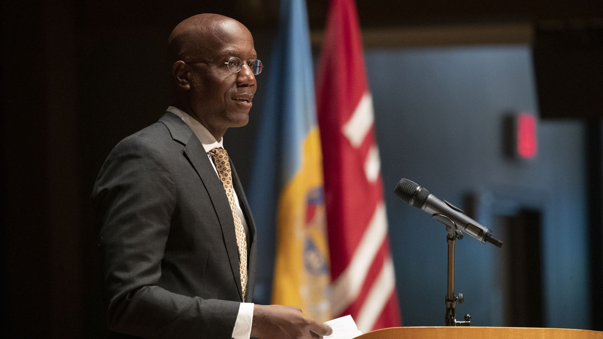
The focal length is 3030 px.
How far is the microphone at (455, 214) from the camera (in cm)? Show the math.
Opposite edges: (396, 184), (502, 247)
Physical span parallel to the image plane ≈ 24.5 cm
Span in the image = sqrt((502 - 396)^2 + (247 - 184)^2) = 123 px
Distance from the camera = focal length * physical span / span in the image = 3030 * 24.5 / 123 = 603.5 cm
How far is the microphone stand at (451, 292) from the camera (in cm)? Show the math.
Opposite edges: (456, 230), (456, 326)
Physical span parallel to the image plane ≈ 19.2 cm
Span in the image = 326 - 230 = 96 px
Distance from the camera = focal length * physical span / span in the image = 3030 * 19.2 / 96 = 606.0 cm
